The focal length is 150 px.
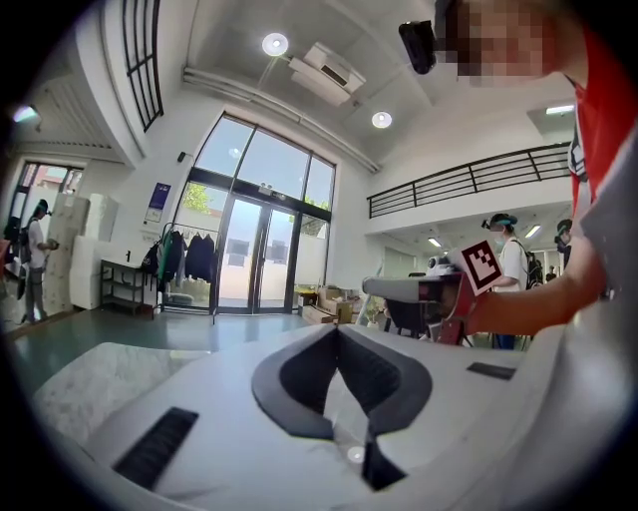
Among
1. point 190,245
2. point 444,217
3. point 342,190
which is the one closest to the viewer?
point 190,245

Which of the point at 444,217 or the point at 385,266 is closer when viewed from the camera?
the point at 444,217

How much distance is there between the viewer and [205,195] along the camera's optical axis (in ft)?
8.299

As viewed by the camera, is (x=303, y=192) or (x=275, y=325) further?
(x=303, y=192)

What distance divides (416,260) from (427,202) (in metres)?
4.679

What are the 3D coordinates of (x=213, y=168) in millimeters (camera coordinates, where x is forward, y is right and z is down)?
(2576, -2434, -1851)

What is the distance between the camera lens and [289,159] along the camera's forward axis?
12.276 ft

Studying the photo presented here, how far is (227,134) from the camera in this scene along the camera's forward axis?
269.0cm

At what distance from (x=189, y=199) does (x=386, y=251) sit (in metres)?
6.232

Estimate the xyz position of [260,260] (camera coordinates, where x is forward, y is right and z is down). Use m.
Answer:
(3.223, -1.461, 0.178)

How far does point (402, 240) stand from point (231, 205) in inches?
231.40

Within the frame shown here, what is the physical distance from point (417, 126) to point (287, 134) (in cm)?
413.3

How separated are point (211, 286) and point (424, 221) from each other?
17.036 ft

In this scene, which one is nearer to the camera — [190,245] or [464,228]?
[190,245]

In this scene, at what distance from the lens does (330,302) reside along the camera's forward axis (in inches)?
125.48

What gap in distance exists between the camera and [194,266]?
7.248 ft

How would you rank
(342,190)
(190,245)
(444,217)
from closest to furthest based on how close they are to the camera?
(190,245)
(444,217)
(342,190)

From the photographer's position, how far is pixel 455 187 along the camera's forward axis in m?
2.919

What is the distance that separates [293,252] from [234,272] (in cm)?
143.9

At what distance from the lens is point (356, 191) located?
15.788ft

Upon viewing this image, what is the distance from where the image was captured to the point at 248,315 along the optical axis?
2838mm

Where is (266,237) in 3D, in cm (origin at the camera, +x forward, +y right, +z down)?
(332.7, -136.1, -37.1)

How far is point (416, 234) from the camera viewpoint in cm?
460.9
